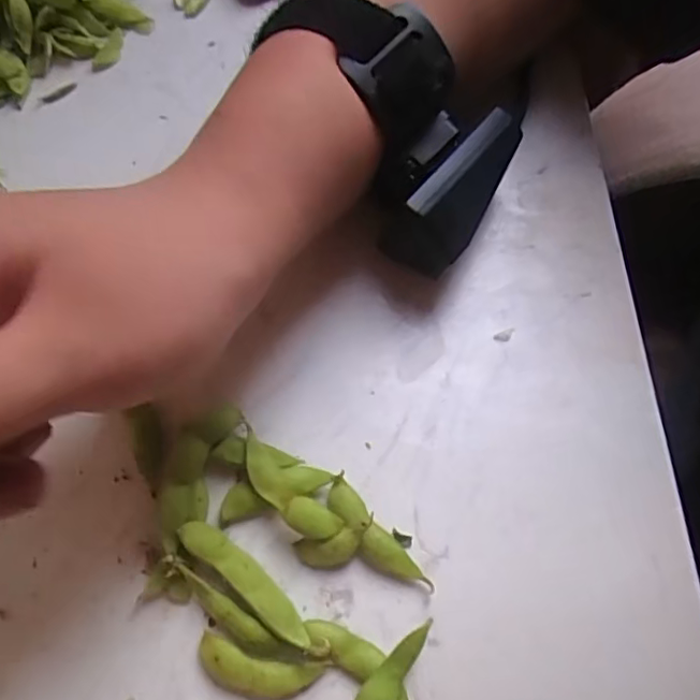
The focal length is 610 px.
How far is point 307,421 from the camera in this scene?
235 millimetres

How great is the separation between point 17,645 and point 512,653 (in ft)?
0.551

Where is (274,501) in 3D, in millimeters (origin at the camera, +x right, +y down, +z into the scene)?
(-27, 53, 214)

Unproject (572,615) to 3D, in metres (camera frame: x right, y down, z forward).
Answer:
(0.074, 0.089, 0.211)

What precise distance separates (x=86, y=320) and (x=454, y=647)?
158mm

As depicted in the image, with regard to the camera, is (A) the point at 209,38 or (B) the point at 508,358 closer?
(B) the point at 508,358

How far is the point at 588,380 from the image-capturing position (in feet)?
0.796

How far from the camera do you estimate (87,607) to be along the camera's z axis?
21.0 cm

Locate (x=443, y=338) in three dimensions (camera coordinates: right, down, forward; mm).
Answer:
(37, -5, 249)

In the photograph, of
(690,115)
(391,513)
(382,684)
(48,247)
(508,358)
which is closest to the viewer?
(48,247)

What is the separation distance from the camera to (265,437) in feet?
0.763

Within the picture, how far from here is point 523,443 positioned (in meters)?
0.233

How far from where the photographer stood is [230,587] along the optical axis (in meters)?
0.205

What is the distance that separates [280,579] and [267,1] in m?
0.279

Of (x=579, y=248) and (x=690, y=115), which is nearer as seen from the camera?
(x=579, y=248)

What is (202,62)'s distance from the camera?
302 millimetres

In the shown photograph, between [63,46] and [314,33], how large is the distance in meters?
0.175

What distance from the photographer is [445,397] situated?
0.239 m

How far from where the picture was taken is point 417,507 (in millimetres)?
224

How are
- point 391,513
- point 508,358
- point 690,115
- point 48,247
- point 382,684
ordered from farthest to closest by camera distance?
point 690,115 > point 508,358 > point 391,513 > point 382,684 > point 48,247

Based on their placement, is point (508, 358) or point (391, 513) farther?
point (508, 358)

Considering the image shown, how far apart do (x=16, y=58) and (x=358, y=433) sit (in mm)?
252

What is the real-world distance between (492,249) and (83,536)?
0.197 meters
